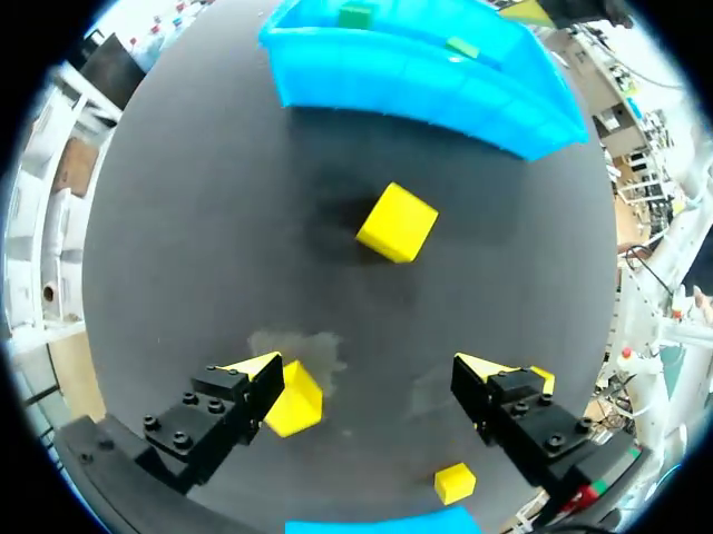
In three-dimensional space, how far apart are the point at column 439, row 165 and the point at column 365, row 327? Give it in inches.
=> 4.9 inches
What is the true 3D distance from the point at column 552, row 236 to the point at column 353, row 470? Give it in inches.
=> 10.8 inches
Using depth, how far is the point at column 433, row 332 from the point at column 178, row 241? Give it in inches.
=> 7.4 inches
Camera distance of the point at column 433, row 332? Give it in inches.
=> 5.9 inches
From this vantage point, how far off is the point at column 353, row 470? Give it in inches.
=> 5.7 inches
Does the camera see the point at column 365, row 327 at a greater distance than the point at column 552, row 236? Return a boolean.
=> false
